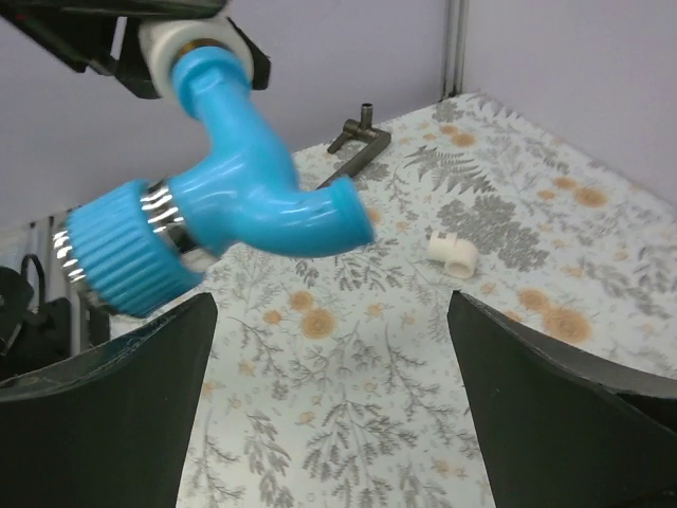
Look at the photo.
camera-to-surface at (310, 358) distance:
0.443m
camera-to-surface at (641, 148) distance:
0.537m
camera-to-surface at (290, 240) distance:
0.107m
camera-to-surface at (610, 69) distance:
0.535m
